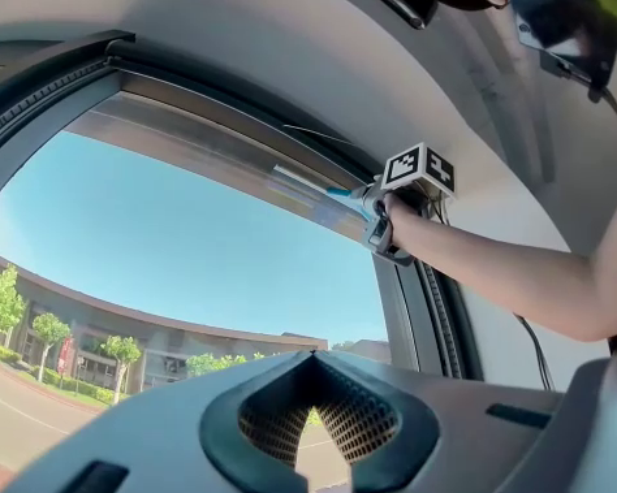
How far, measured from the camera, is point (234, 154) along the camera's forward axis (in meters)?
0.480

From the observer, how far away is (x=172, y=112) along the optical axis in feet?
1.240

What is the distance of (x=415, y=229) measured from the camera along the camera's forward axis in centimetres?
25.7

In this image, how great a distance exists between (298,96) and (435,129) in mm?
391

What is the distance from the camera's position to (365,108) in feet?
1.479

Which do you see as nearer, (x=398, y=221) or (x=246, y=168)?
(x=398, y=221)

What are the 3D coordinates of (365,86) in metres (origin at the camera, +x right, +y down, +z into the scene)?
(0.138, -0.397, 0.405)

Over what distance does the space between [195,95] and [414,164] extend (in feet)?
1.533

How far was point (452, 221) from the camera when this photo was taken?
466mm

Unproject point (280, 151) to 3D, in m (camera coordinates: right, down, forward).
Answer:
(-0.075, -0.257, 0.503)

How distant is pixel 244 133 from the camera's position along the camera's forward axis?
1.481ft

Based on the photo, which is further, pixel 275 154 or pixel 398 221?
pixel 275 154

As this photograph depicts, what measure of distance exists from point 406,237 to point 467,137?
1.693 ft

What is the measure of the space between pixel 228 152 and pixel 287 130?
0.544ft

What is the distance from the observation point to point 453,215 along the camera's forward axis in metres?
0.467

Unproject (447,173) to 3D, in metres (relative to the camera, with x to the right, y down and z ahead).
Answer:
(0.191, -0.104, 0.233)

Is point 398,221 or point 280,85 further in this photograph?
point 280,85

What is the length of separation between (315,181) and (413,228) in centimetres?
38.3

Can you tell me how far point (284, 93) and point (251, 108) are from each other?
0.348 ft

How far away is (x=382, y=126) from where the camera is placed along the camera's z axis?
48.6cm

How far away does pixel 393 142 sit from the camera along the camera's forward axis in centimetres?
52.1
